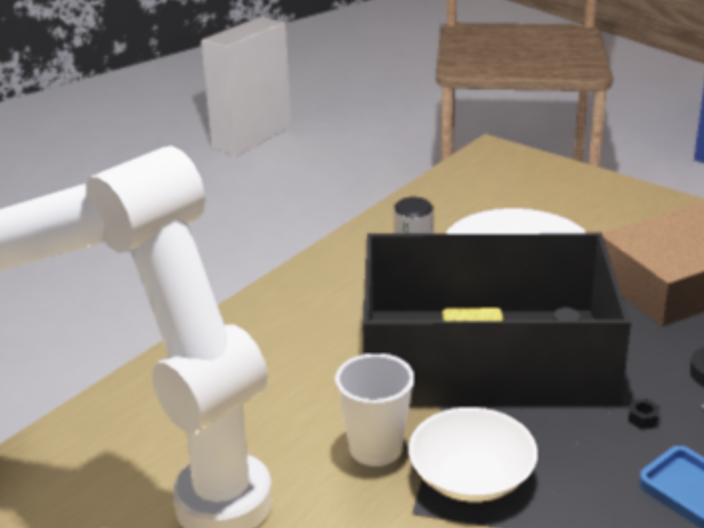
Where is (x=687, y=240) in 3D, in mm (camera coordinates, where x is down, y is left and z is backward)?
(-32, -452, -1463)

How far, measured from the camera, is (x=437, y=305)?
1446 millimetres

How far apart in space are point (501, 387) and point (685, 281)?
0.305 meters

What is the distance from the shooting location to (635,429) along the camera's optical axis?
1.245 m

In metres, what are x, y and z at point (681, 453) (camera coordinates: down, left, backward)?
(0.207, -0.359, -1.195)

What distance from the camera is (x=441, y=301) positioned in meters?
1.442

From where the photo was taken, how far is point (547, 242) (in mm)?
1388

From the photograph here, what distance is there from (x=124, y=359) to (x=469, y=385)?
1.392 metres

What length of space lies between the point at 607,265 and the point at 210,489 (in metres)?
0.543

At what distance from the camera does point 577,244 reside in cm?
138.8

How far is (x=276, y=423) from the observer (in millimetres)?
1276

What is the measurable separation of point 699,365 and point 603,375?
5.50 inches

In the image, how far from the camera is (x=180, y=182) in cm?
101.2

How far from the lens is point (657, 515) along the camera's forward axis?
1132 mm
